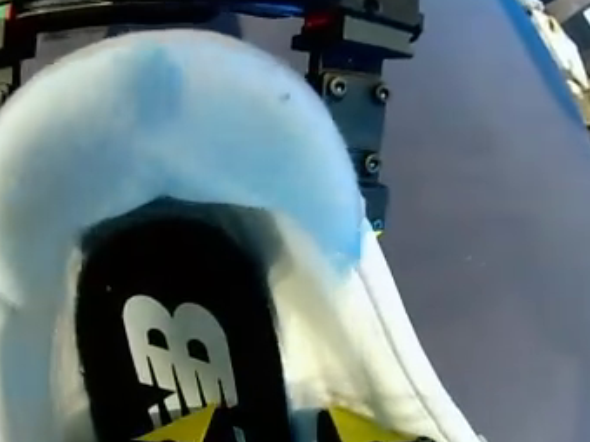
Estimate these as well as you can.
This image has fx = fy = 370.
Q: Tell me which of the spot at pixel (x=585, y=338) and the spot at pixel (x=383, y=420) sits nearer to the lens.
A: spot at pixel (x=383, y=420)
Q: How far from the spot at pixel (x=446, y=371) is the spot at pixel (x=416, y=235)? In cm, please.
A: 7.0
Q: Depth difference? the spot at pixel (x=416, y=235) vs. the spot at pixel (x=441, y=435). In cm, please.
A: 10.1
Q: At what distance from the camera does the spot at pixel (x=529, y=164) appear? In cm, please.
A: 22.4
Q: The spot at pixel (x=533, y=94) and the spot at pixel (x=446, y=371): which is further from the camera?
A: spot at pixel (x=533, y=94)
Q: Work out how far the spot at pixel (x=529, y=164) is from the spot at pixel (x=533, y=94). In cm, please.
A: 8.2
